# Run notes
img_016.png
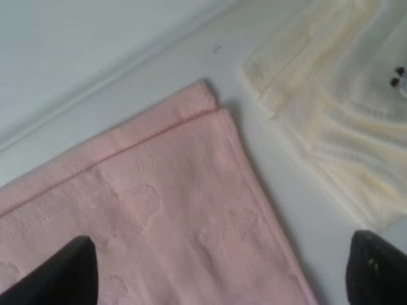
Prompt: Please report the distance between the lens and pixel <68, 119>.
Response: Roughly 20.1cm

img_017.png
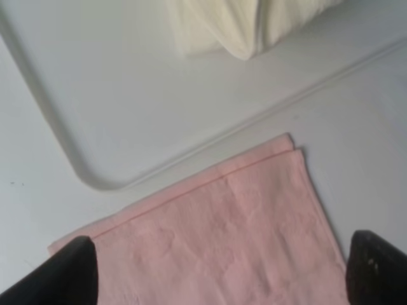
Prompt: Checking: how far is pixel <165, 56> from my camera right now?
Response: Roughly 36.4cm

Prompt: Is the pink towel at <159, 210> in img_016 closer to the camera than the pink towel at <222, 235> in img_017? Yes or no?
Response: Yes

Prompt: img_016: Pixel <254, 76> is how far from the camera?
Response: Roughly 20.9cm

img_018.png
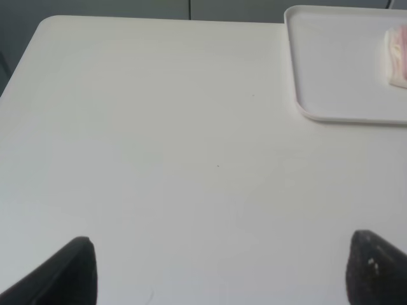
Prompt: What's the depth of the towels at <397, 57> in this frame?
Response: Roughly 59.9cm

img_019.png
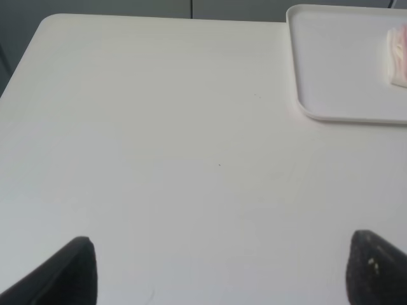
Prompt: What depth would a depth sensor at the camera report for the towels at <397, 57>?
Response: Roughly 60.0cm

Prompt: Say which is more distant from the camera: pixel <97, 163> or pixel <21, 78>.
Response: Pixel <21, 78>

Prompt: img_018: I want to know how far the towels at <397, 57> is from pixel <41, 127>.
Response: Roughly 52.6cm

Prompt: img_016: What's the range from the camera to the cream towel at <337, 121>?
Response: Roughly 22.4cm

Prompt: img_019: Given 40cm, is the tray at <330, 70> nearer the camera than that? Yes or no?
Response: No

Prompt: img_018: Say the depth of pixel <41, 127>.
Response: Roughly 49.2cm

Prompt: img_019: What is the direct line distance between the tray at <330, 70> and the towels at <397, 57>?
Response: Roughly 10.2cm

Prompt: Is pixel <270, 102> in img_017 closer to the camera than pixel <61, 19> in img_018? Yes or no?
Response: Yes

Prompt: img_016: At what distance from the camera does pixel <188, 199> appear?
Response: Roughly 22.0cm

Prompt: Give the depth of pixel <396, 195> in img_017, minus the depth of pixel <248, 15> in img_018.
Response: -36.3cm

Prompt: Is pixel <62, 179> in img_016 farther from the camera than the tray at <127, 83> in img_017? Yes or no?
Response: No

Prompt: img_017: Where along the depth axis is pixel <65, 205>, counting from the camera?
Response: Roughly 34.6cm

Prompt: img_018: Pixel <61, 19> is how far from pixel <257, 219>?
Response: Roughly 48.4cm

